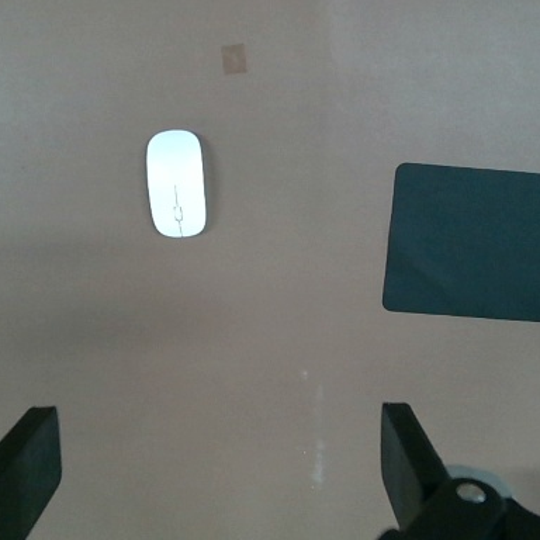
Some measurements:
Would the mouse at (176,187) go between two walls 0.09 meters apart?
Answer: Yes.
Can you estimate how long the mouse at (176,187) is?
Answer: About 0.113 meters.
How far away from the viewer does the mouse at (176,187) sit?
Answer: About 0.574 meters.
